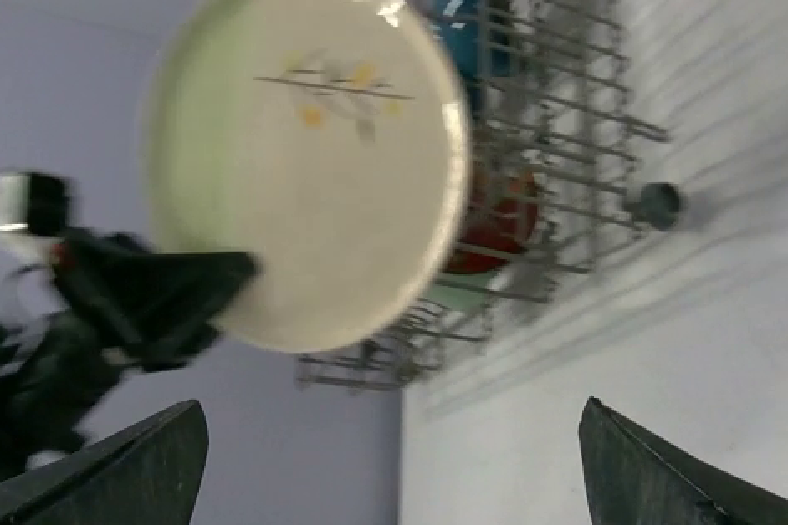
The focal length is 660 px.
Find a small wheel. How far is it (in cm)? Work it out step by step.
Pixel: (658, 203)
Endpoints: (639, 194), (679, 214)
Span in pixels = sqrt((679 - 639)^2 + (214 - 194)^2) = 45 px
True span ≈ 3.2 cm
Depth = focal length * true span / span in pixels = 660 * 3.2 / 45 = 46.9 cm
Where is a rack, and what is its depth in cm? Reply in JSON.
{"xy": [561, 203], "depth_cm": 61.8}
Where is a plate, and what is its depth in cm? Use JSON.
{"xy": [305, 127], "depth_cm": 38.1}
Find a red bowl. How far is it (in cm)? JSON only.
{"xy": [502, 231], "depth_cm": 61.1}
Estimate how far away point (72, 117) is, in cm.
87.4
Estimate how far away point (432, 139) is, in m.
0.342
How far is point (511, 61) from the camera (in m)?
0.595
